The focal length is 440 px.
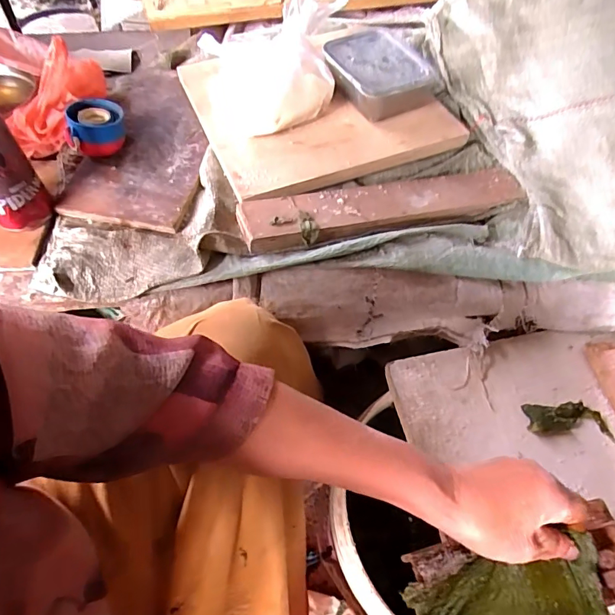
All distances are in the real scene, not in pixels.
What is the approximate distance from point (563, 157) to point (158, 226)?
0.511m

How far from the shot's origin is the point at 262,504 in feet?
1.404

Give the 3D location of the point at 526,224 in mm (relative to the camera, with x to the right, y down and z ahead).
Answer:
(273, -103, 551)

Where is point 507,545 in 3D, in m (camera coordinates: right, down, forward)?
(0.136, 0.163, 0.302)

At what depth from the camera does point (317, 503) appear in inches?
30.66

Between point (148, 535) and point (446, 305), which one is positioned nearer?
point (148, 535)

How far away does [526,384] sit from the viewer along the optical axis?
0.533 meters

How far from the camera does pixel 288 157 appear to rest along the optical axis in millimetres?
540

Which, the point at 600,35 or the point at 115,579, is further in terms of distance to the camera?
the point at 600,35

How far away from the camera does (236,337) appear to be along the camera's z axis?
37.3cm

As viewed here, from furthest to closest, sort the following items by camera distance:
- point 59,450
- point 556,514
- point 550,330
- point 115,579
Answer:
1. point 550,330
2. point 115,579
3. point 556,514
4. point 59,450

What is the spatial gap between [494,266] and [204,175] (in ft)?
1.191

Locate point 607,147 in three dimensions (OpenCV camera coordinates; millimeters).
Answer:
(369, -196, 544)

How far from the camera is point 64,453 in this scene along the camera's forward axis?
9.93 inches

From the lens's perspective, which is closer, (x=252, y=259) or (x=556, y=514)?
(x=556, y=514)

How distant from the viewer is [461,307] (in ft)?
1.732

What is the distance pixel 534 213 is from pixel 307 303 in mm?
312

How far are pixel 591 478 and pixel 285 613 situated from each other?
0.351m

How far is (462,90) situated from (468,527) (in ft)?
1.853

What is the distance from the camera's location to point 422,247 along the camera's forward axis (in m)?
0.510

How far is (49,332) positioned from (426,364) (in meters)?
0.415

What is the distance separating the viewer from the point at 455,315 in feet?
1.789

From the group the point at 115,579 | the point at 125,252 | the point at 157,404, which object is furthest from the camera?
the point at 125,252
